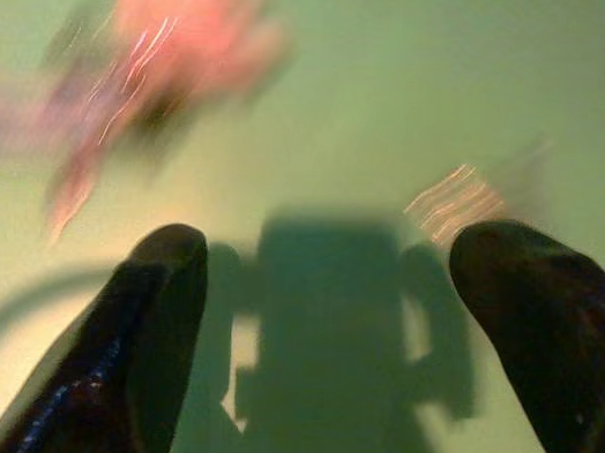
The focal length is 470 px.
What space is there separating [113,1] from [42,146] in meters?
0.048

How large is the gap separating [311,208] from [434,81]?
65mm

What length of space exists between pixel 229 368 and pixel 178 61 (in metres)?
0.088

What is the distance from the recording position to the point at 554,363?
7.2cm

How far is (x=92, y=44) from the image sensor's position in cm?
13.0

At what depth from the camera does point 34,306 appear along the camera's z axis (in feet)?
0.387

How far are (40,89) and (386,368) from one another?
0.405ft

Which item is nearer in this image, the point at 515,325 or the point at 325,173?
the point at 515,325

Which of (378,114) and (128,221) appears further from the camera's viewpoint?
(378,114)

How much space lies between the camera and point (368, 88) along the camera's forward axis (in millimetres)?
152

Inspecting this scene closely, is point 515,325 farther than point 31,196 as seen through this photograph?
No

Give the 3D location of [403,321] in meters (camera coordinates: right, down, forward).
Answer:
(0.030, 0.028, 0.140)

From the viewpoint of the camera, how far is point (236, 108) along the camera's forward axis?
138 millimetres

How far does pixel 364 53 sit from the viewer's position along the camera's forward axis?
0.154 metres

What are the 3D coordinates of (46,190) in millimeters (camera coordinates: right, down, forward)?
(-67, -9, 122)

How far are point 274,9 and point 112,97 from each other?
0.191 feet

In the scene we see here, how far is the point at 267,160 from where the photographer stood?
0.139 meters

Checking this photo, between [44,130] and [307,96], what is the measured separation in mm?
76

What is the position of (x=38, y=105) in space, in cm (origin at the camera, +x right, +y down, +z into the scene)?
(-7.1, -3.3, 12.4)

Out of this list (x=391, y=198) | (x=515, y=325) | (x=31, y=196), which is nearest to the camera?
(x=515, y=325)

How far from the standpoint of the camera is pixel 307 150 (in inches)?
5.63

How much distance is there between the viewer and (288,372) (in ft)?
0.425

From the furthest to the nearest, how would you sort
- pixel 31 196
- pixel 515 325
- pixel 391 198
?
1. pixel 391 198
2. pixel 31 196
3. pixel 515 325
